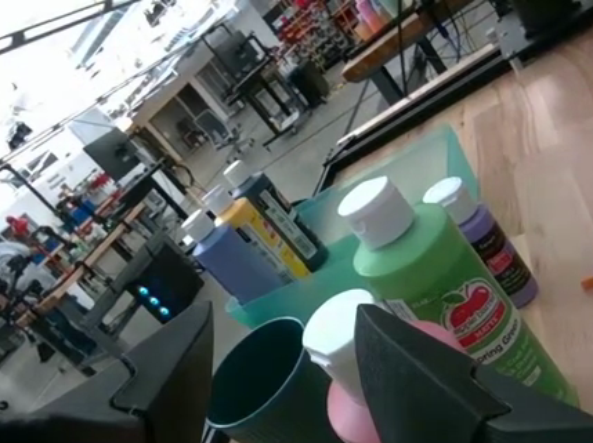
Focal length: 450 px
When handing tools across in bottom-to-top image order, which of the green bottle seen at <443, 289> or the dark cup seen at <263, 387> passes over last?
the green bottle
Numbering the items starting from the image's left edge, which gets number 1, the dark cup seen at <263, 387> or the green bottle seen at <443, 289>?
the dark cup
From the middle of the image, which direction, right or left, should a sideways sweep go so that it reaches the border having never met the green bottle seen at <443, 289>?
left
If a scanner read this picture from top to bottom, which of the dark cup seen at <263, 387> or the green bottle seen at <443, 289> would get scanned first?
the green bottle
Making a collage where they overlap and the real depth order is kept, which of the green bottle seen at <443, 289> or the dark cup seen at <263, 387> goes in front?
the green bottle
